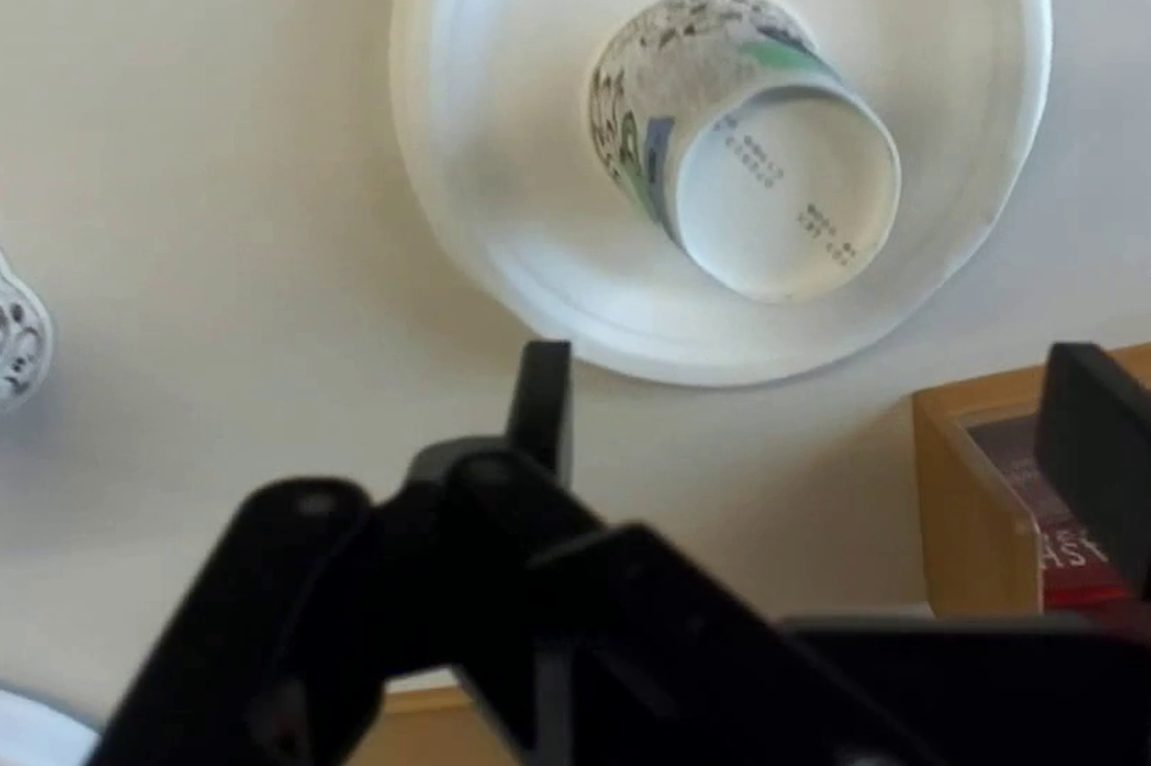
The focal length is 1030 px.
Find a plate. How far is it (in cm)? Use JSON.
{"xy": [497, 39], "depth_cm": 35.0}
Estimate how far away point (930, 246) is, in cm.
37.4
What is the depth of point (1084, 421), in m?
0.149
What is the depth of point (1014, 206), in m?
0.391
